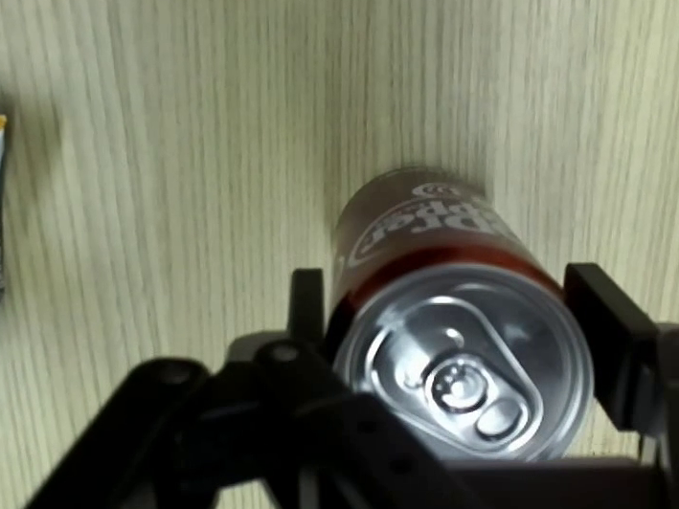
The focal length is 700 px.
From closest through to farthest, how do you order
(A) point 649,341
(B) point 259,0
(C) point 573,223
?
(A) point 649,341 < (B) point 259,0 < (C) point 573,223

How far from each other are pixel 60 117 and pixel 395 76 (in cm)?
11.6

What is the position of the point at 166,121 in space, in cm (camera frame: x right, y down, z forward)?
(-6.0, -4.6, 23.8)

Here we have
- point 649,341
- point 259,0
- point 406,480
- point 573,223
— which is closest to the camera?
point 406,480

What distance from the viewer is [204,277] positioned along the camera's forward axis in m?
0.255

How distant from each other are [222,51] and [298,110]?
3.2cm

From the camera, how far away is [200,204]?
24.7 centimetres

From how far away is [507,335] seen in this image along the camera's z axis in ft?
0.480

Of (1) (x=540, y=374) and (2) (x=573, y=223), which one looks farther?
(2) (x=573, y=223)

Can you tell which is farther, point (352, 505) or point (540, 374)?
point (540, 374)

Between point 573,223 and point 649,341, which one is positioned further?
point 573,223

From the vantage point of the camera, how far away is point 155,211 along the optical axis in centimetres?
24.8

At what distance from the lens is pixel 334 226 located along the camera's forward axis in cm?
24.8

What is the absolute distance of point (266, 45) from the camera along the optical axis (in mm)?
230

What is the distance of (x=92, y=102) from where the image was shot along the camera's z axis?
0.778 feet

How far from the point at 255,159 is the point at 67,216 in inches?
2.84

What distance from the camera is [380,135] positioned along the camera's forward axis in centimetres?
23.8

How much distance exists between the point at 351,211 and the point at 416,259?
70mm

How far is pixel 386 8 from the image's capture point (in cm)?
22.6

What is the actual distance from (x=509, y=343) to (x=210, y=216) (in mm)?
134

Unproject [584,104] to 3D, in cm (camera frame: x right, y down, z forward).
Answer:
(8.1, -5.0, 23.3)

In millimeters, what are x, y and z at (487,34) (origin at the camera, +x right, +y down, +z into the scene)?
(48, -72, 227)

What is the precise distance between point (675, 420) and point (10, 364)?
245 mm
